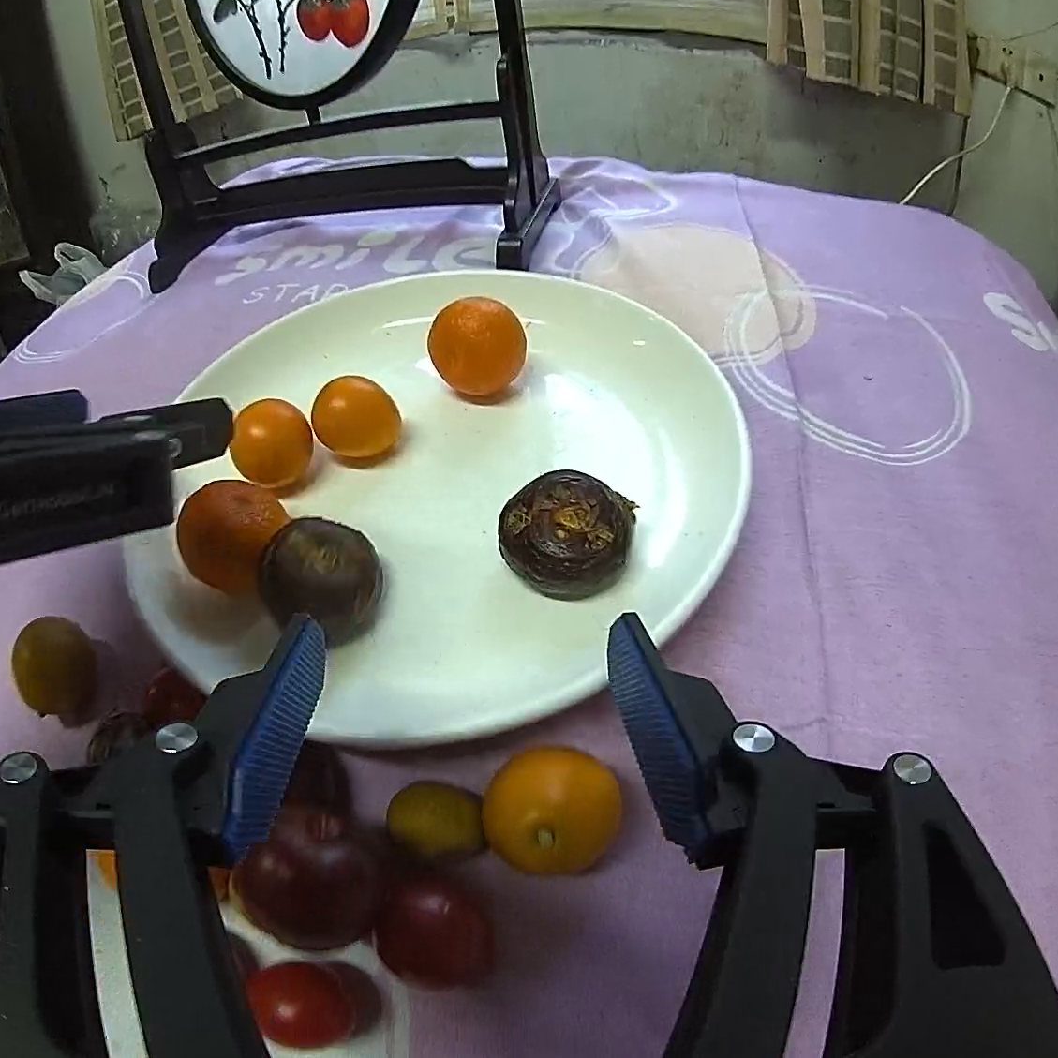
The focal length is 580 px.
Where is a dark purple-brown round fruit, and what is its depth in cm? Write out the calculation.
Position in the image: (322, 581)
Edge pixels: (262, 554), (381, 603)
Apparent size = sqrt((381 - 262)**2 + (603 - 554)**2) = 129 px
Physical size ~ 4.3 cm
Depth = focal length * physical size / apparent size = 580 * 4.3 / 129 = 19.3 cm
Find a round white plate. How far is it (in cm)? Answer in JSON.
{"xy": [691, 497], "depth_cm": 20.3}
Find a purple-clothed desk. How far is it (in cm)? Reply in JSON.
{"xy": [934, 590], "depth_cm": 16.5}
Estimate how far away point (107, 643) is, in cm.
20.7
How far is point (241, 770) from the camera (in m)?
0.072
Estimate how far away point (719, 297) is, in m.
0.304
